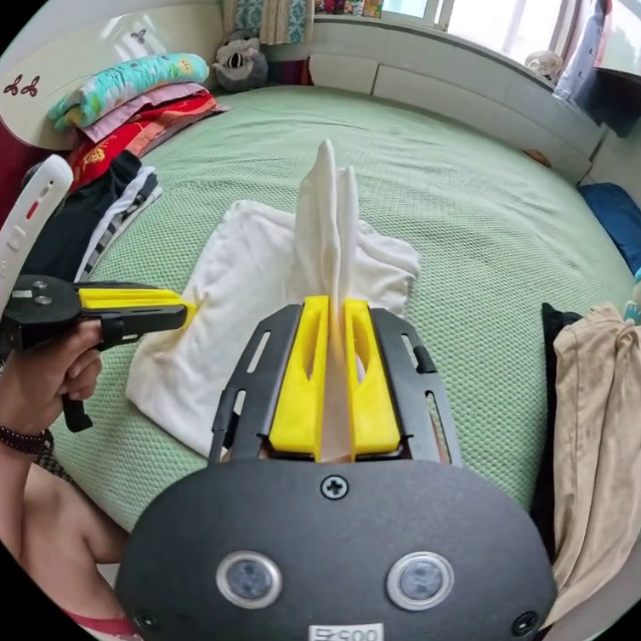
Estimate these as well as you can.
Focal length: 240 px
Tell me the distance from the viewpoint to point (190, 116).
55.1 centimeters.
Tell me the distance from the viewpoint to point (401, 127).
65.0 centimeters.
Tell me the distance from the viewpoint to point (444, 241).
32.6 centimeters.
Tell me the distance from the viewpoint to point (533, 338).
23.8 centimeters.
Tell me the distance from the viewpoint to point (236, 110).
67.5 centimeters.
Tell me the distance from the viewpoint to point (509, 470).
17.0 centimeters.
